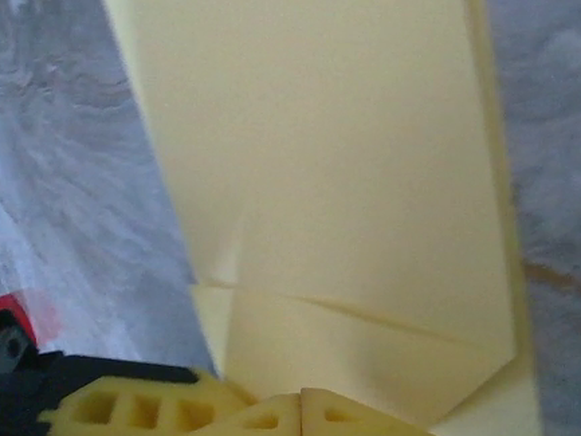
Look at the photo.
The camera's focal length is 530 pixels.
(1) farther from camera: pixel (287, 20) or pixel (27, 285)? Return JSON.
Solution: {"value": "pixel (27, 285)"}
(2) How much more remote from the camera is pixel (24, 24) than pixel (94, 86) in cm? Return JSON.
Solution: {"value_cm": 3.7}
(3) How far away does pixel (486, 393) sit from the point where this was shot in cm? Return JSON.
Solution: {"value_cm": 8.1}
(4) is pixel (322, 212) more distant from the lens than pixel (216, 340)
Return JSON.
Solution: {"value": false}
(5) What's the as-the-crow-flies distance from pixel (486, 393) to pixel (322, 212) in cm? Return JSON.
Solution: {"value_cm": 4.2}
